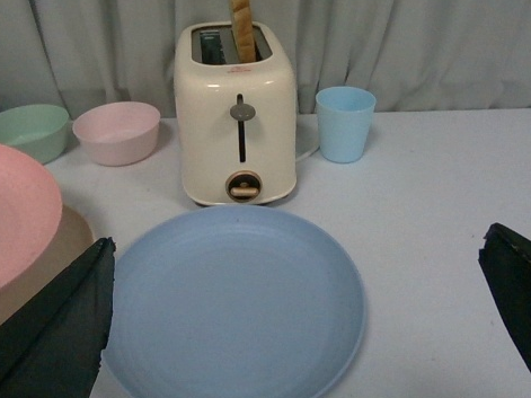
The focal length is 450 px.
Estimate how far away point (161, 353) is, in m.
0.360
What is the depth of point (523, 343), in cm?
8.7
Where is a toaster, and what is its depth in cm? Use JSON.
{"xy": [236, 106], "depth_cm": 44.0}
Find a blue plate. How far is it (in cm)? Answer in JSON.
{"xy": [238, 303], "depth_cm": 40.3}
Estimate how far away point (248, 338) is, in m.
0.372
